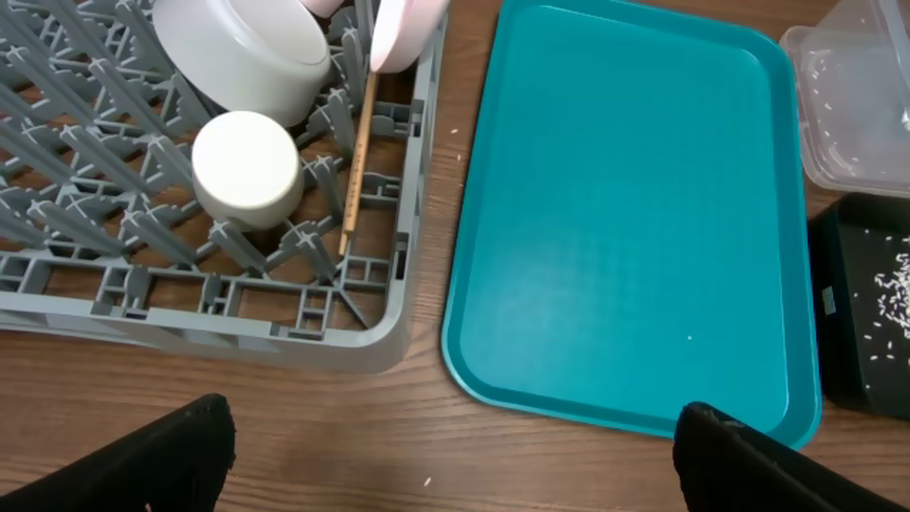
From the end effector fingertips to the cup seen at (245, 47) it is 27.7 cm.
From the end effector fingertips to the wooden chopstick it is 26.8 cm.
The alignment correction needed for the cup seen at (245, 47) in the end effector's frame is 12.9 cm to the left and 6.4 cm up.
